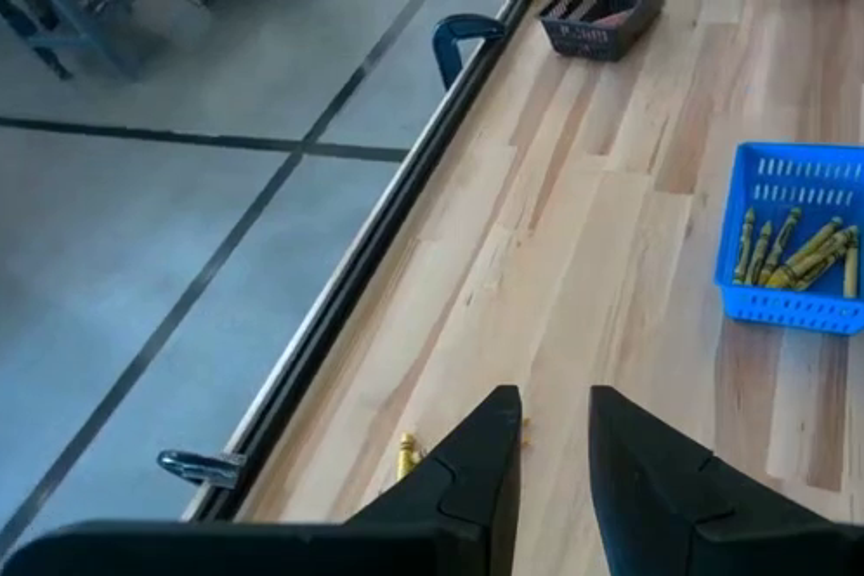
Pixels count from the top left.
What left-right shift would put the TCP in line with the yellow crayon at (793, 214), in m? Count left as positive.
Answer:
-0.230
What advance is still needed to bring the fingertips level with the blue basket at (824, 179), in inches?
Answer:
14.6
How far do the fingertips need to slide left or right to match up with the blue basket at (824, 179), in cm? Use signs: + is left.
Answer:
-24.8
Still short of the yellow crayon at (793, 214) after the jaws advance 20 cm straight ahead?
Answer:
Yes
